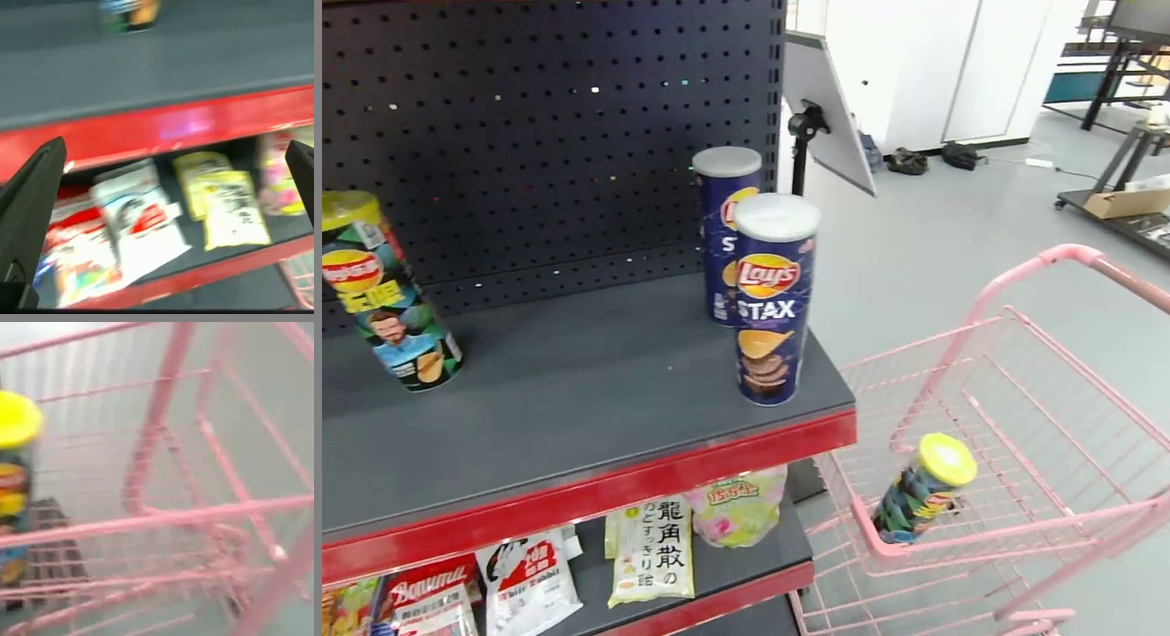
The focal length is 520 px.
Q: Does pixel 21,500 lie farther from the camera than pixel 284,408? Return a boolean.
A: false
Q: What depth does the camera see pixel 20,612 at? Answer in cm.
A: 116.8
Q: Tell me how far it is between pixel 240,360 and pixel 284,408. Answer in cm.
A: 32.4
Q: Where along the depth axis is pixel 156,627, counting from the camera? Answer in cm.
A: 120.0
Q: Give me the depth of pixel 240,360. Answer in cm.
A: 223.0
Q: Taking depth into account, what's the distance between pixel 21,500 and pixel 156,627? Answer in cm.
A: 81.7
